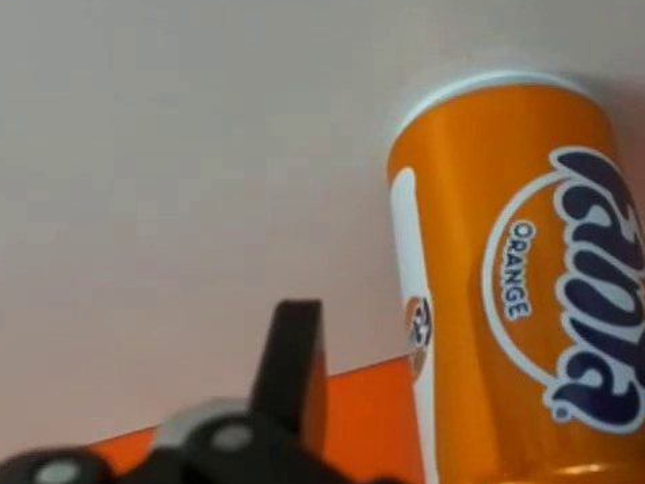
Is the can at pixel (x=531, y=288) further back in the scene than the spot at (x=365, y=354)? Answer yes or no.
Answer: no
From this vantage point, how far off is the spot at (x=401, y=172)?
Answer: 9in
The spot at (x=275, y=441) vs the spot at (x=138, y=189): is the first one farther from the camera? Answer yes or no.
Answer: no
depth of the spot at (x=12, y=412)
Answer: 14in
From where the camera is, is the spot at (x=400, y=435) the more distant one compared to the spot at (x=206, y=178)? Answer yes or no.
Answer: yes
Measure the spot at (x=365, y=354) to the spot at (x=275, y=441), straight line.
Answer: 9in
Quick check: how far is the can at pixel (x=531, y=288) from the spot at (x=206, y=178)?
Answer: 4in
